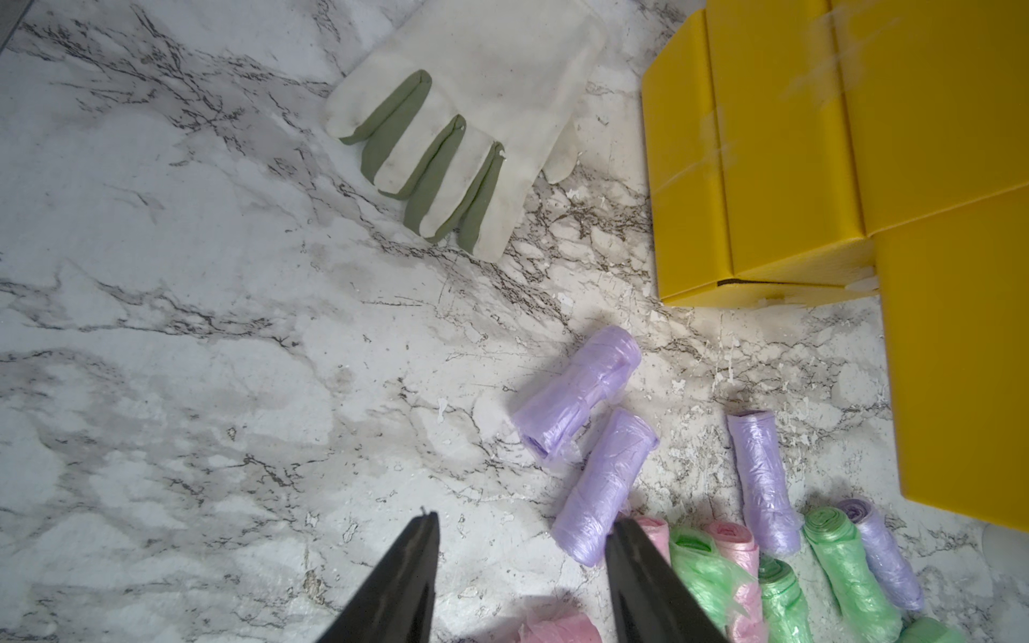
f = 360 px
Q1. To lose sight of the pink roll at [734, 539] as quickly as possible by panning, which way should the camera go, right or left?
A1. left

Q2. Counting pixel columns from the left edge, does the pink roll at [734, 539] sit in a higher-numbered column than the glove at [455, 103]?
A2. yes

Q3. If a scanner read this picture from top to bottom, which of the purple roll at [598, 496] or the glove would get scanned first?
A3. the glove

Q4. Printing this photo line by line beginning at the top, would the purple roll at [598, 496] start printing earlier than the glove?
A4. no

